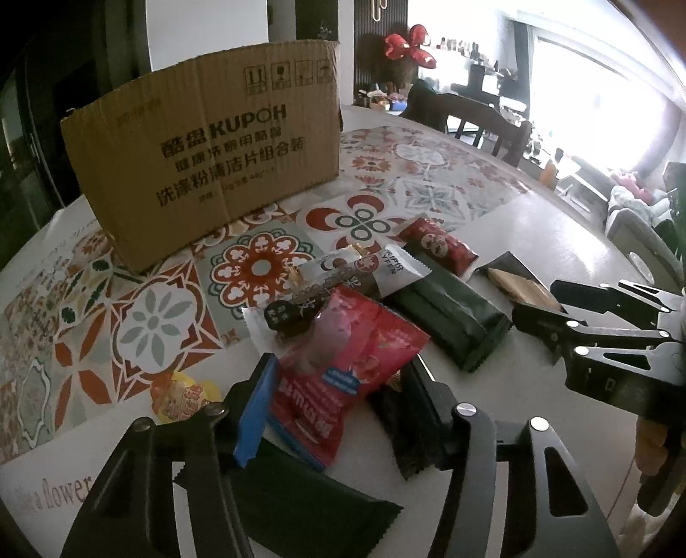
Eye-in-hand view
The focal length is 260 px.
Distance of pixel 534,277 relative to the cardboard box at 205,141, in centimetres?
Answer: approx 26.2 cm
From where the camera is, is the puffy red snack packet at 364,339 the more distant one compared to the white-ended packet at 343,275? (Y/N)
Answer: N
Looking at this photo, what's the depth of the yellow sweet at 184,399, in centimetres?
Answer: The camera is 10.4 cm from the yellow sweet at 184,399.
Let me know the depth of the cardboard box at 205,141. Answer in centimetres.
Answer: I'd estimate 15.1 cm.
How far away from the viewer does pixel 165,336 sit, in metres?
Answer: About 0.146 m.
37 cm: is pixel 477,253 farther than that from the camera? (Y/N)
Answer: N
